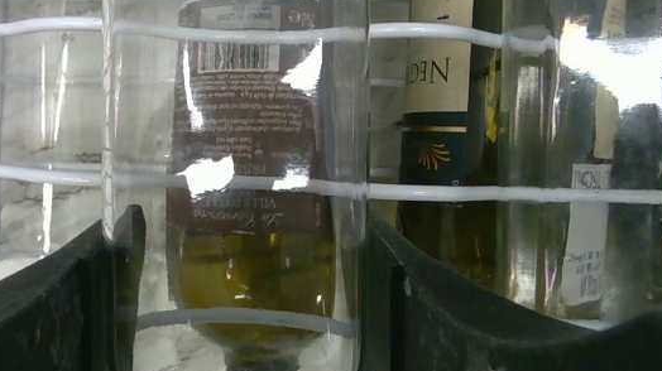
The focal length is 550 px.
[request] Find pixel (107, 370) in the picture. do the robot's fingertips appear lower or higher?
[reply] higher
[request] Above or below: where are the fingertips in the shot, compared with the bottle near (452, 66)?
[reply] below
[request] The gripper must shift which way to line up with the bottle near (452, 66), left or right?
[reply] right
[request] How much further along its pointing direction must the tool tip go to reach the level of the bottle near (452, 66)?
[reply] 6 cm
